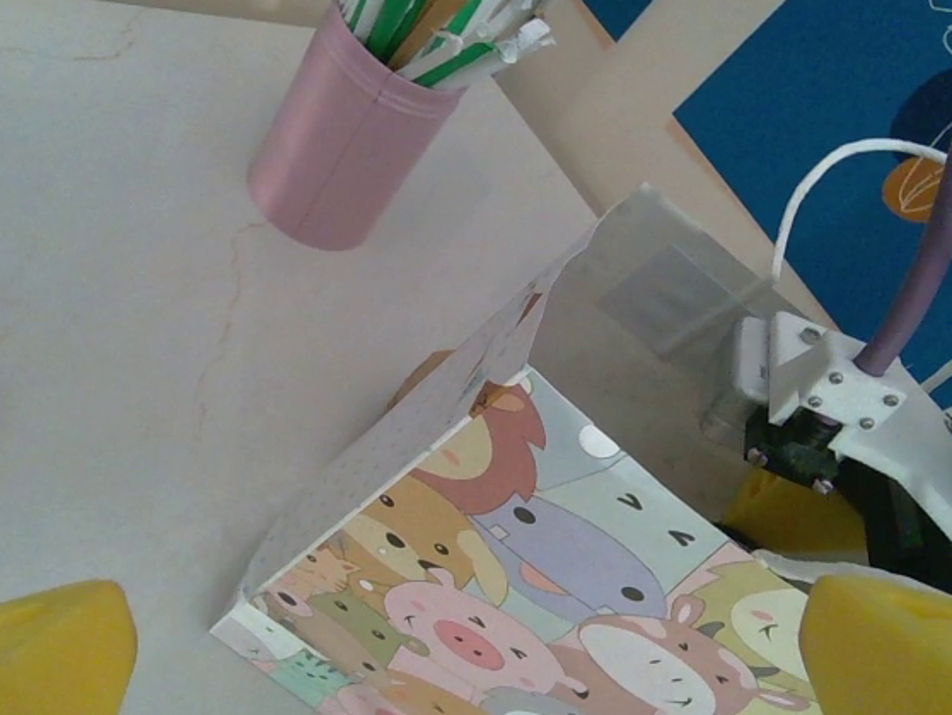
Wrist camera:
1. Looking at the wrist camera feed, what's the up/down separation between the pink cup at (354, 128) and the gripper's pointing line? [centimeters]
2.1 centimetres up
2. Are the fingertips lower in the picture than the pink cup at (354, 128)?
yes
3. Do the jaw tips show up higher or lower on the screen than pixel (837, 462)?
lower
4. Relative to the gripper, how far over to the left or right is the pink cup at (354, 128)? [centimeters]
6.9 centimetres left
